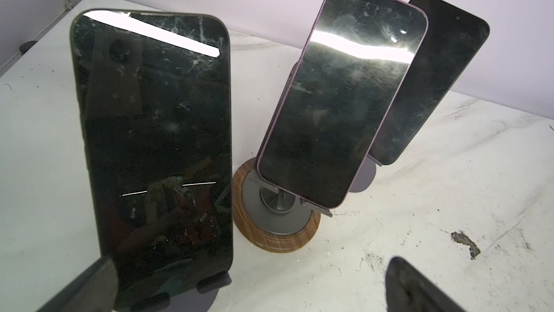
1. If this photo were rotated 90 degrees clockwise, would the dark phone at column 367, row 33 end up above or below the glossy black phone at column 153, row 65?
below
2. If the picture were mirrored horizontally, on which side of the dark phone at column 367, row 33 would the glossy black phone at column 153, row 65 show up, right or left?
right
